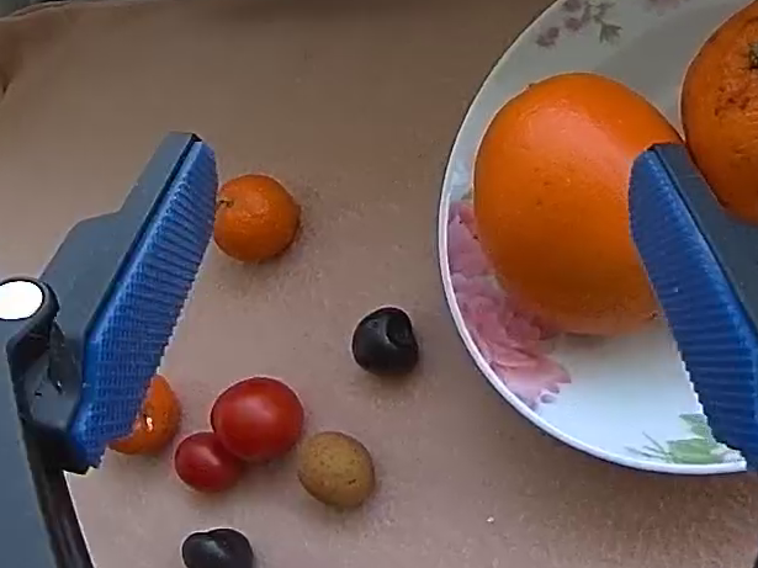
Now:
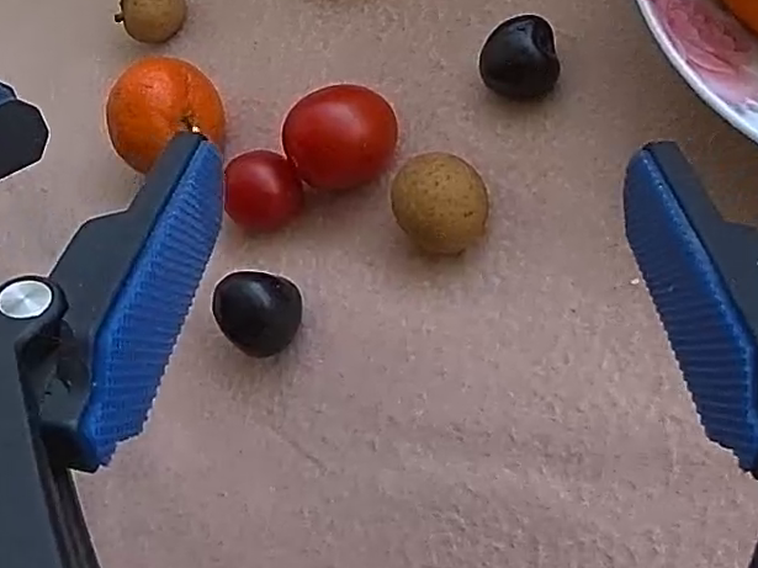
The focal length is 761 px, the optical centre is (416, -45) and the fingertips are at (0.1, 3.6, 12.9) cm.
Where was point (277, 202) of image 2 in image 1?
[220, 472]
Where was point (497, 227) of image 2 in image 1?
[385, 482]
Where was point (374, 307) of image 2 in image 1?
[303, 548]
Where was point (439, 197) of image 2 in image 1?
[331, 471]
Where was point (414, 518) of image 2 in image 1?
out of view
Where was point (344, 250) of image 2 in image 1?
[274, 508]
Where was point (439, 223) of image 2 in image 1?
[333, 491]
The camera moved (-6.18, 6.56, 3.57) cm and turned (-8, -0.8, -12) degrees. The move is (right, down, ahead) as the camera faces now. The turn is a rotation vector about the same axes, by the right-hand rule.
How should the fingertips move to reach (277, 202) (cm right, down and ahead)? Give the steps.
Same point in image 1: (220, 472)
Lens distortion: too large to triangulate
Depth: about 20.9 cm
Right of the camera: about -4.0 cm
Down from the camera: about 7.1 cm
Offset = (right, down, depth) - fingertips = (-4.0, 7.1, 20.9) - (0.1, 3.6, 12.9) = (-4.1, 3.5, 8.0) cm
Would the fingertips close on that exact spot? no
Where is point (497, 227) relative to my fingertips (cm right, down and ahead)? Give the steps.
Same point in image 1: (385, 482)
Lens distortion: too large to triangulate
Depth: about 19.3 cm
Right of the camera: about 2.2 cm
Down from the camera: about 7.3 cm
Offset = (right, down, depth) - fingertips = (2.2, 7.3, 19.3) - (0.1, 3.6, 12.9) = (2.1, 3.7, 6.4) cm
Would the fingertips close on that exact spot? no
